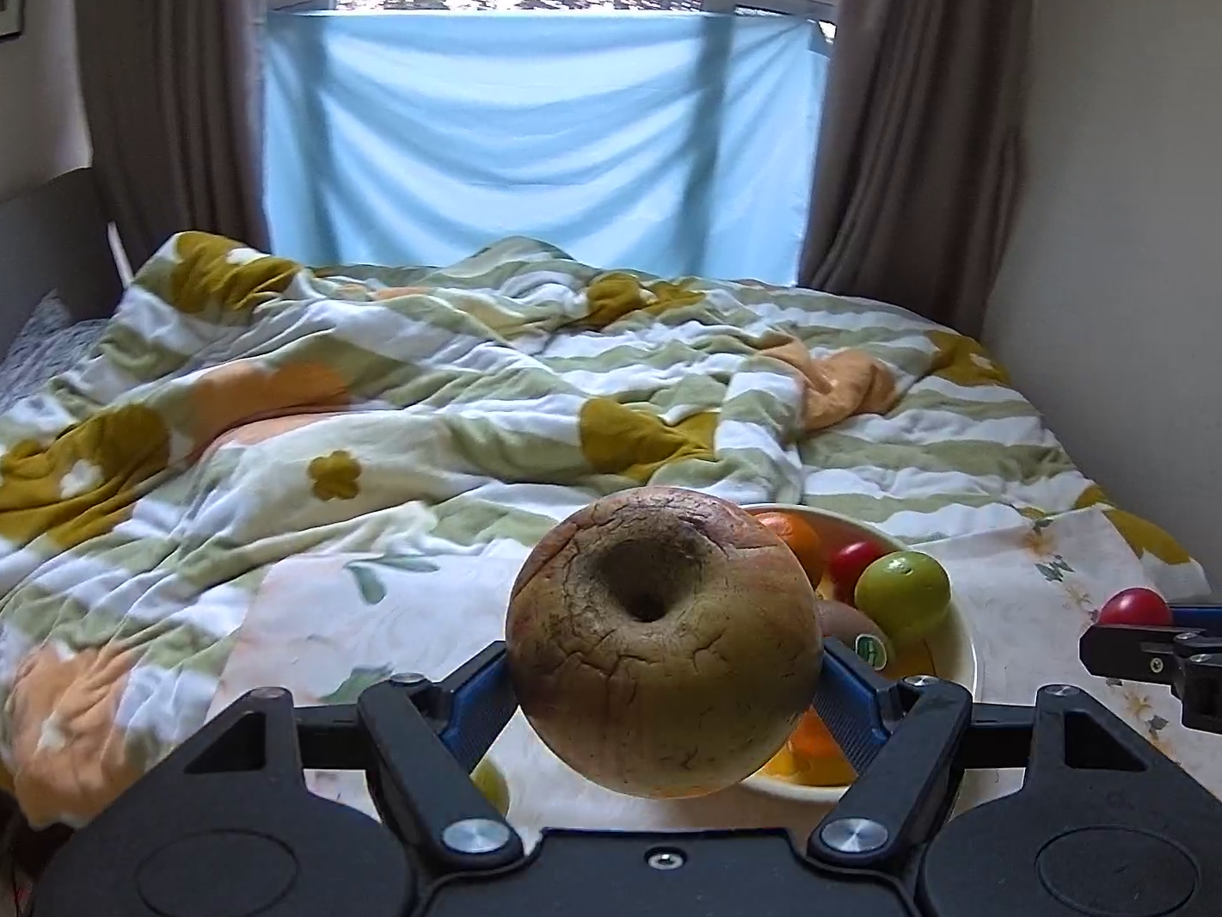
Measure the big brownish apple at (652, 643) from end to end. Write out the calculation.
Real span ≈ 6.3 cm
Opposite edges: (508, 660), (818, 625)
Span in pixels = √((818 - 508)² + (660 - 625)²) = 312 px
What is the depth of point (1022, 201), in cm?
112.1
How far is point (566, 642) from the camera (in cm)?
12.0
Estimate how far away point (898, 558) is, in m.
0.342
